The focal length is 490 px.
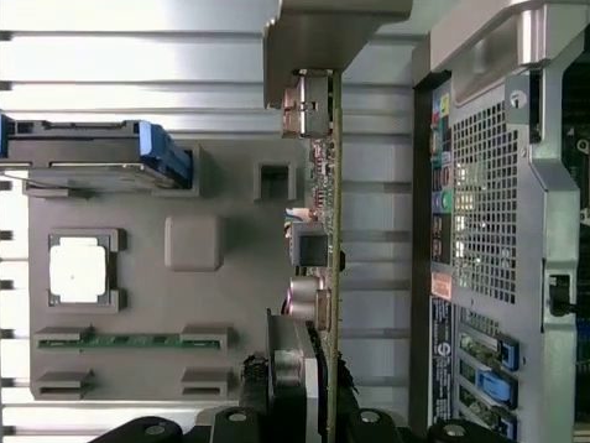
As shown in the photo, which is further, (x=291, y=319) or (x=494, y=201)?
(x=494, y=201)

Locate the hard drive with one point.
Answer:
[74,154]

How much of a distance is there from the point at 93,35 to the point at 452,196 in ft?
1.003

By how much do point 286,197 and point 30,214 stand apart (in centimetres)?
20.2

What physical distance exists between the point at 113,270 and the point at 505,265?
277mm

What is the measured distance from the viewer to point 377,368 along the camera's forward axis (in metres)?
0.398

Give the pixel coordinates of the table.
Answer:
(126, 30)

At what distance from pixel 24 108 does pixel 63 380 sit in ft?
0.716

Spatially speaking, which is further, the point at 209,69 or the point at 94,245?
the point at 209,69

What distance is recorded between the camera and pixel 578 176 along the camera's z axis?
1.279ft

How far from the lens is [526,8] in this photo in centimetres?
24.1

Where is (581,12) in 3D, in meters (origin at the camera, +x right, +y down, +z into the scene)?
(0.136, -0.099, 0.237)

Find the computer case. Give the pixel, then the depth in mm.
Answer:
[497, 180], 280 mm

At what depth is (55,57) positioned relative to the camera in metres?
0.385

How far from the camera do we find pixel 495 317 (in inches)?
11.08

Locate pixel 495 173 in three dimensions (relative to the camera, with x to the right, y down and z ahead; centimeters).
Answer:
(11.4, -2.7, 28.4)

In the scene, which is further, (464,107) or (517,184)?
(464,107)

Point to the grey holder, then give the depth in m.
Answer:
(210, 301), 0.386 m

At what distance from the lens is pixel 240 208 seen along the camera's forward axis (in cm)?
38.7

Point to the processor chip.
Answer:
[79, 272]

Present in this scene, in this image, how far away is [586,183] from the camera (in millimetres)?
390

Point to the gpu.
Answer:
(329,215)

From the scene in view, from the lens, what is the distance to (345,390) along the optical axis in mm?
125
